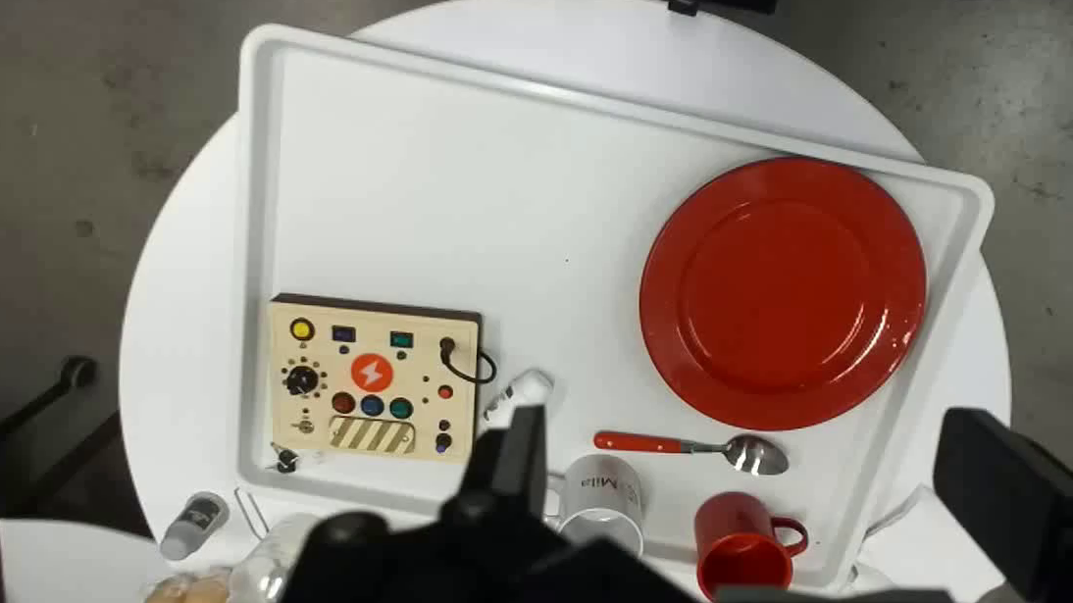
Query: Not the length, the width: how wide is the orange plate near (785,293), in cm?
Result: 25.9 cm
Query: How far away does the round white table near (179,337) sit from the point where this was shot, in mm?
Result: 705 mm
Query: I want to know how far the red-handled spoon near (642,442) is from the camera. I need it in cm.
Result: 72.4 cm
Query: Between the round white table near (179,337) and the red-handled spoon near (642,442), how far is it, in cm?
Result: 46.7 cm
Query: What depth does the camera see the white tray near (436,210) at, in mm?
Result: 652 mm
